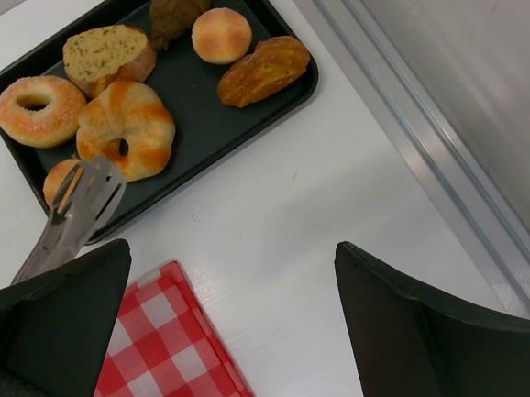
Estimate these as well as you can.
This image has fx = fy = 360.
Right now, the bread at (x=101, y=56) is 14.2 in from the gripper tips.
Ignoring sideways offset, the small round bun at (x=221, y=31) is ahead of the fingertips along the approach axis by 12.3 in.
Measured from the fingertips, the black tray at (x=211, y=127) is 11.4 in away.
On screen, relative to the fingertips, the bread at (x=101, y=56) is higher.
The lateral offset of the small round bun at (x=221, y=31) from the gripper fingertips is 0.9 in to the left.
